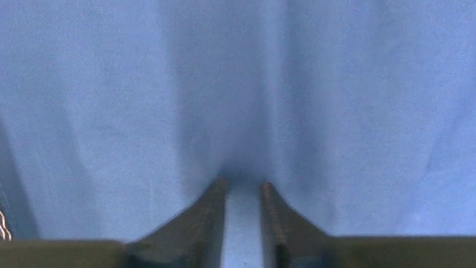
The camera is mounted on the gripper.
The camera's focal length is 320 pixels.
Exercise: find the lateral displacement from the fingertips to the blue cloth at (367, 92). Answer in a sentence. -> It comes to 5.4 centimeters right.
How much farther forward along the tool axis is the blue cloth than the fingertips? Tell me briefly. -> Around 2.2 centimeters forward.
